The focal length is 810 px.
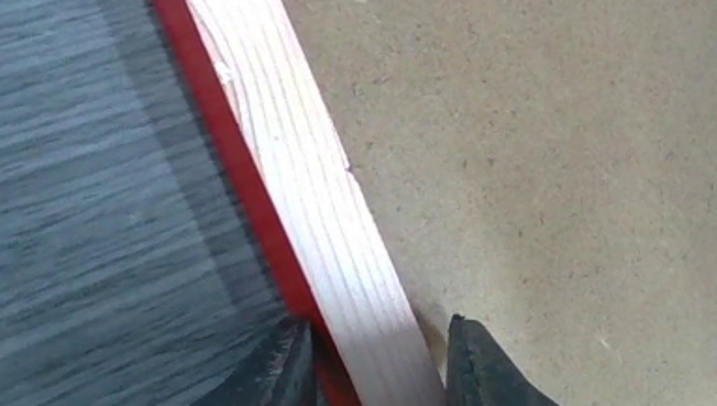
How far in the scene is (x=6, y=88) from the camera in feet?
0.444

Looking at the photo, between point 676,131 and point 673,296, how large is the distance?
0.120 ft

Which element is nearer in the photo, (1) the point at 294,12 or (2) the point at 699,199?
(1) the point at 294,12

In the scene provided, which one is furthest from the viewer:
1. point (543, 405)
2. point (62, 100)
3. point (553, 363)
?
point (553, 363)

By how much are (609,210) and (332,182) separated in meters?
0.063

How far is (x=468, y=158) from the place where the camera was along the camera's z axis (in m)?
0.157

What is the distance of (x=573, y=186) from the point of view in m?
0.166

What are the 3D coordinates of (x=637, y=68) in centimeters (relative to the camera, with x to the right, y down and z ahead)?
(6.0, -2.9, 17.4)

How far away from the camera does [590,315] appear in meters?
0.166

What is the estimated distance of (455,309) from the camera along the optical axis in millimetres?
155

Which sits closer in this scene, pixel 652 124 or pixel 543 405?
pixel 543 405

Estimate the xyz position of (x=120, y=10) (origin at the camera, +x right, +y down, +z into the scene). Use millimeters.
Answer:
(-41, -33, 143)

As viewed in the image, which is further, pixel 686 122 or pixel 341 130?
pixel 686 122

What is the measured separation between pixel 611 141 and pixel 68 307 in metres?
0.112

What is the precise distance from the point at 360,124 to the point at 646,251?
0.232 feet

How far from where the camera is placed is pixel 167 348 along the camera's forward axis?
143 millimetres

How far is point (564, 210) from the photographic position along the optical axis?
0.542 feet

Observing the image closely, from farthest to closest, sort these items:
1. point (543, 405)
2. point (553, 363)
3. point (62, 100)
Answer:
point (553, 363) > point (62, 100) > point (543, 405)

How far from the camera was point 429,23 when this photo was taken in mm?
156

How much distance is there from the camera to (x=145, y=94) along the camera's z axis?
144 millimetres

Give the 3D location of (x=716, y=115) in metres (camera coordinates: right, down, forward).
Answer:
(0.081, -0.020, 0.181)

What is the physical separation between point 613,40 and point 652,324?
0.203ft

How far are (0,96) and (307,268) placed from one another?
58mm
